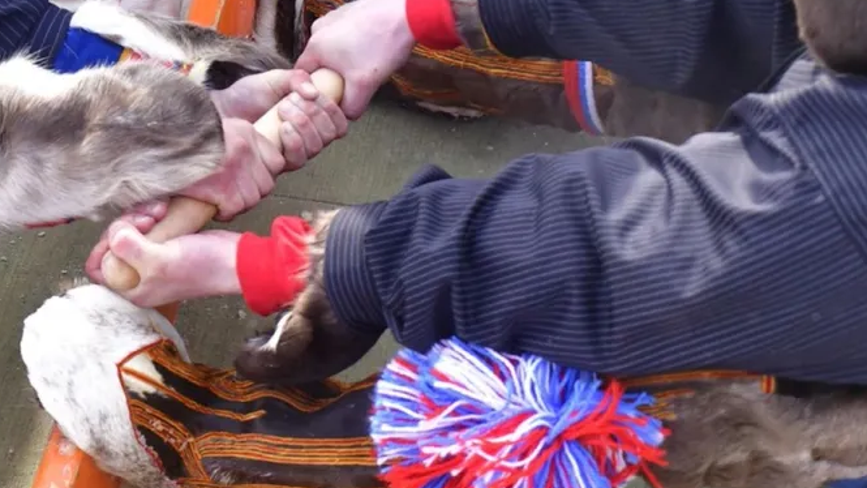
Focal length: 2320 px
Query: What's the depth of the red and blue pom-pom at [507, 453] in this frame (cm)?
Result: About 142.8 centimeters.
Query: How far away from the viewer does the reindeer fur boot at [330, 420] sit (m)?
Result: About 1.554 meters.
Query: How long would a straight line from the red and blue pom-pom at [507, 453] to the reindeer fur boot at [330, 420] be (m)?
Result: About 0.164 meters.
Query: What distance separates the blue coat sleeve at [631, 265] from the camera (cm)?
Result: About 138.5 centimeters.
